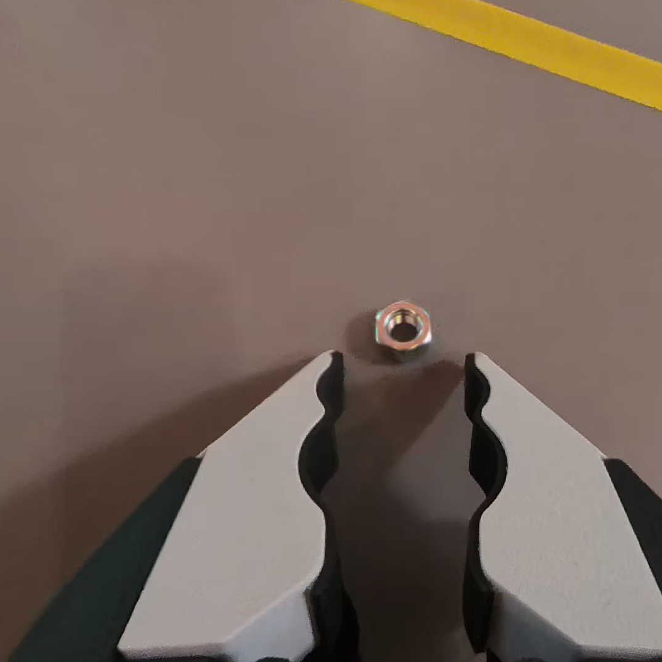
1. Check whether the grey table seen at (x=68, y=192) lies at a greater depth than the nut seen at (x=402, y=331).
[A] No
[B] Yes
B
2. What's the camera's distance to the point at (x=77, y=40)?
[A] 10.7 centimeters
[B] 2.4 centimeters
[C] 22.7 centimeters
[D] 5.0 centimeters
C
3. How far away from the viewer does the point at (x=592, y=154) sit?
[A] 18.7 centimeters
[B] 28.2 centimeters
A
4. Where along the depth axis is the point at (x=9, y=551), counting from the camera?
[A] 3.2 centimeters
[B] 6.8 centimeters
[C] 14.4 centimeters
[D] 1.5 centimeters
C
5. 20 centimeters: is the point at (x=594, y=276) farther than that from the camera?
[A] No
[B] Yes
A
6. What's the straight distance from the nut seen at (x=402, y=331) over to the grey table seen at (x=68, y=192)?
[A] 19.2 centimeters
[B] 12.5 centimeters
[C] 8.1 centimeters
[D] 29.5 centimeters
B
